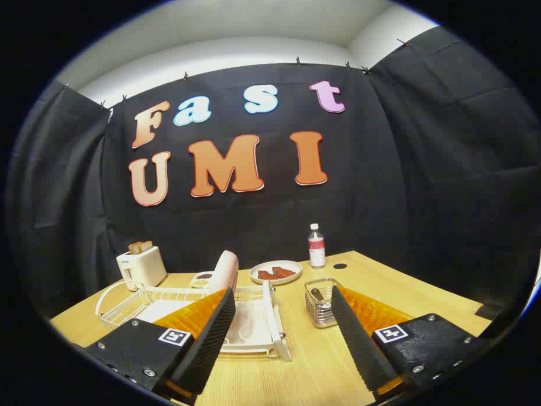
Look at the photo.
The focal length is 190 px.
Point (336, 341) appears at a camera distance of 24.3cm.
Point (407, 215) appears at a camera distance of 83.1cm.
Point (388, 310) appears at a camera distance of 8.3cm.
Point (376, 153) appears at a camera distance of 84.8cm.
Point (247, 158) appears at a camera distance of 85.0cm.
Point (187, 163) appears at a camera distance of 84.1cm.
